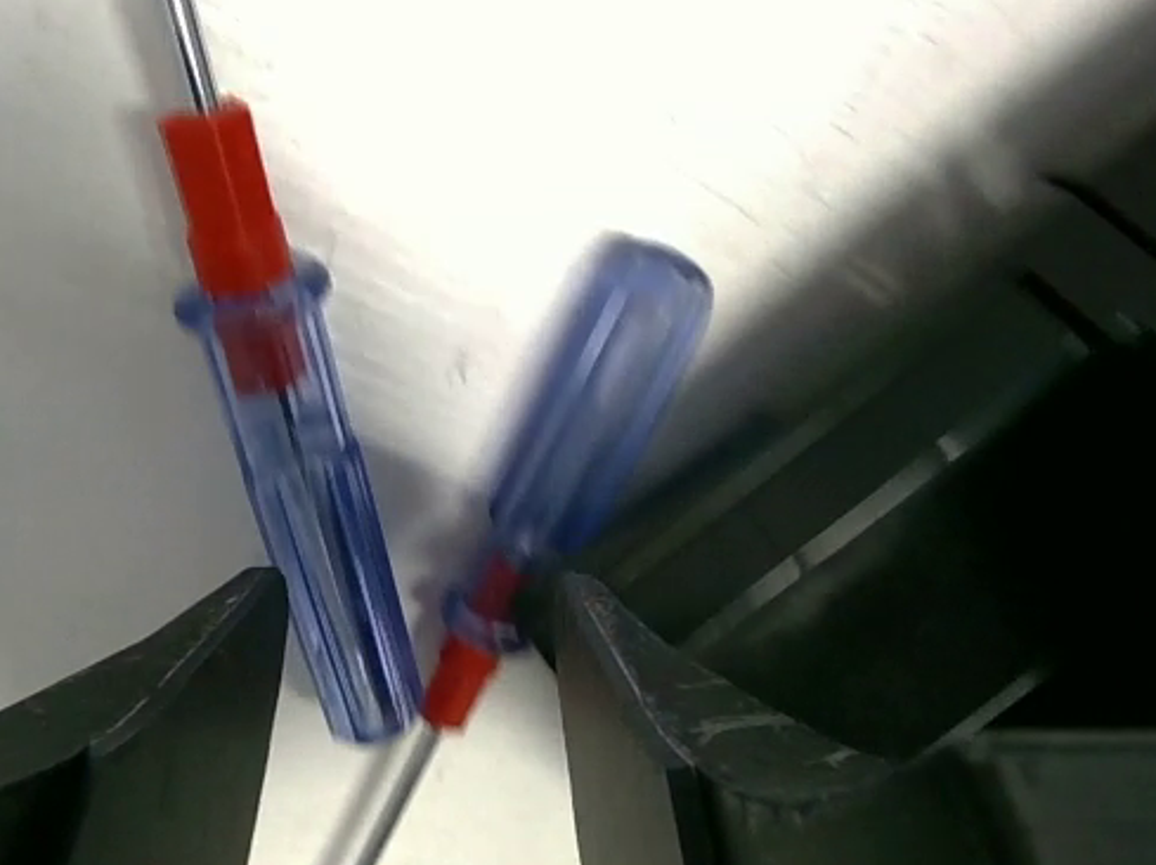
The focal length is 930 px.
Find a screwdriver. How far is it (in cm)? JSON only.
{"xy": [249, 308], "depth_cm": 13.8}
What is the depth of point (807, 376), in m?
0.195
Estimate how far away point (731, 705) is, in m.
0.090
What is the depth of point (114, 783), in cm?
7.9
